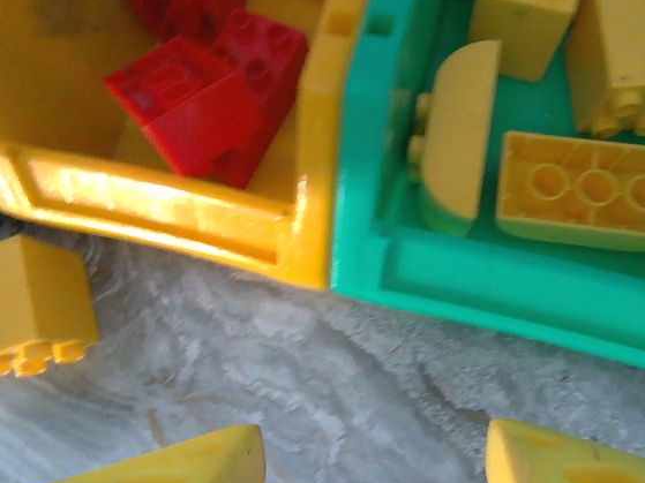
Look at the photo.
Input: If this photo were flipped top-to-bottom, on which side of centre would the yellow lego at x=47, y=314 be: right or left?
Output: left
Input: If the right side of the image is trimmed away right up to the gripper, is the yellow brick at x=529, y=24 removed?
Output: yes
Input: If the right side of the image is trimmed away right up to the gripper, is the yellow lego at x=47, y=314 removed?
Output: no
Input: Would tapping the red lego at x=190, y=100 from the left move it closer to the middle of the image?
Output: yes
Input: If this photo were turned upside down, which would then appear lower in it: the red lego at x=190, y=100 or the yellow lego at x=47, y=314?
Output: the red lego
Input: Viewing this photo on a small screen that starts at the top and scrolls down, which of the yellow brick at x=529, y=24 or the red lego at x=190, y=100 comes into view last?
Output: the red lego
